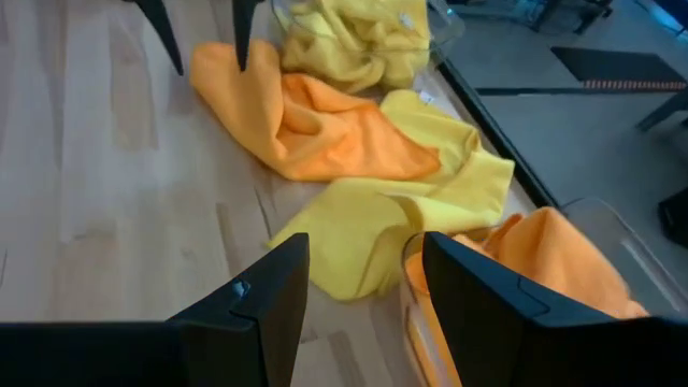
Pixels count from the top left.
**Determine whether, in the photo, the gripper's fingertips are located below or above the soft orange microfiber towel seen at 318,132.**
Below

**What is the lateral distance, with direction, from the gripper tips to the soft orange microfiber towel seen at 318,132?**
Left 36 millimetres

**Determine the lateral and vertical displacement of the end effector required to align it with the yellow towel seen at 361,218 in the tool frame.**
Right 11 millimetres and down 108 millimetres

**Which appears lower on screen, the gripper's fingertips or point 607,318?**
Point 607,318

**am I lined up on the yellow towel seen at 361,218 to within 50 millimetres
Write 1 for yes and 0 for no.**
0

